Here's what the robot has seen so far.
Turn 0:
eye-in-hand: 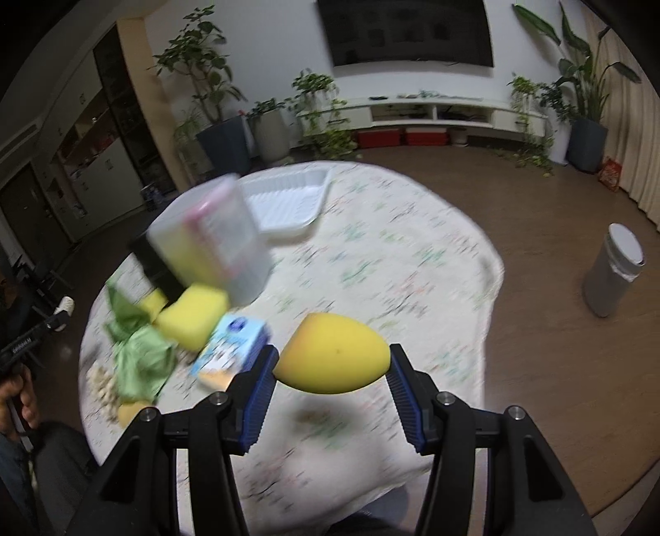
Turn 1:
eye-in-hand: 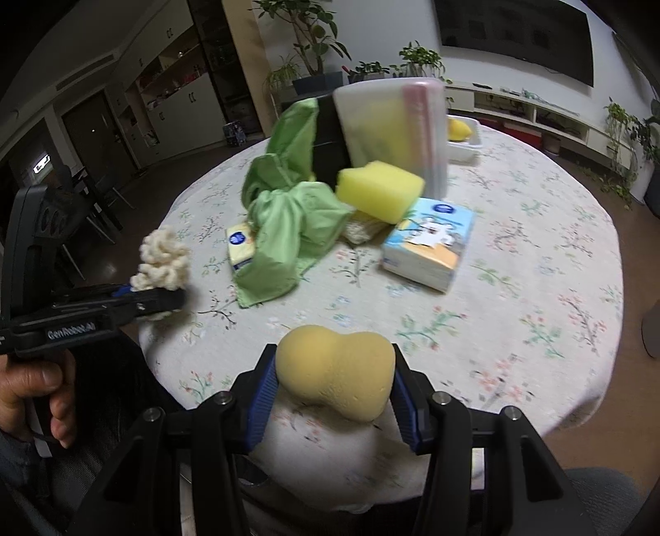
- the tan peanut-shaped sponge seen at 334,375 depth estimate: 92 millimeters
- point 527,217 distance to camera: 199 millimeters
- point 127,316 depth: 129 millimeters
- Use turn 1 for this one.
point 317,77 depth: 1453 millimeters
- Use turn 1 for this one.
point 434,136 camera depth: 185 millimeters
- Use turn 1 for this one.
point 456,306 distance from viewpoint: 158 millimeters
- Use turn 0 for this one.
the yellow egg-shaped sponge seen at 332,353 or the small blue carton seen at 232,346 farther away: the small blue carton
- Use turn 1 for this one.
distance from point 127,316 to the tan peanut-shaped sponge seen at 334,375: 144 millimeters
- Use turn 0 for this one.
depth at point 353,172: 464 millimeters
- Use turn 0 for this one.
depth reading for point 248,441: 65 millimeters
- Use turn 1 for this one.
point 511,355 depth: 126 millimeters
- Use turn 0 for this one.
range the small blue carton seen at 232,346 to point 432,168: 1638 millimeters
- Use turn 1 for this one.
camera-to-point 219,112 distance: 2113 millimeters
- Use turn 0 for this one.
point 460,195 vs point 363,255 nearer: point 363,255
